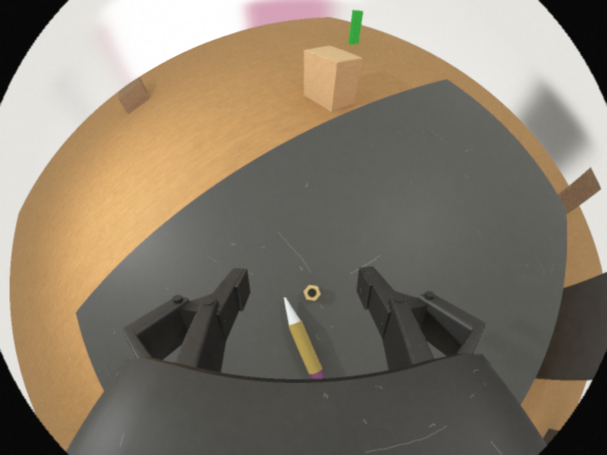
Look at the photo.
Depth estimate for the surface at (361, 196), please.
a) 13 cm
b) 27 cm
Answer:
b) 27 cm
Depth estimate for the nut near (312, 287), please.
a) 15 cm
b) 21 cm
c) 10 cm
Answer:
b) 21 cm
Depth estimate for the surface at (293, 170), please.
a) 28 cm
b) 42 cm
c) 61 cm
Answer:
a) 28 cm
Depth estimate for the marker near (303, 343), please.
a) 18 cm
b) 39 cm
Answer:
a) 18 cm
